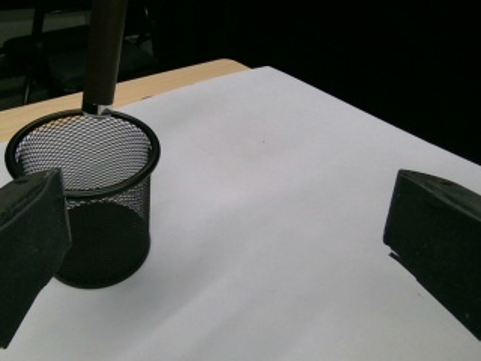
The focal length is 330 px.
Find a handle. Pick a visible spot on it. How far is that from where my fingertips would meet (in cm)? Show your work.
Where the fingertips would meet: pixel (233, 202), depth ≈ 11.4 cm
Handle: pixel (101, 51), depth ≈ 18.4 cm
Forward = object depth − fingertip depth = 18.4 − 11.4 = 7.0 cm
Right of the fingertips ≈ -6.9 cm
Down from the fingertips ≈ -8.0 cm
Straight-line distance = √(forward² + right² + down²) = √(7.0² + (-6.9)² + (-8.0)²) = 12.7 cm
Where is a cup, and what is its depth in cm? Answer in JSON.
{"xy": [83, 197], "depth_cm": 17.1}
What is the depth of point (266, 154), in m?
0.392
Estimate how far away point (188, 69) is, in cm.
58.8
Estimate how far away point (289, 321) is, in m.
0.237
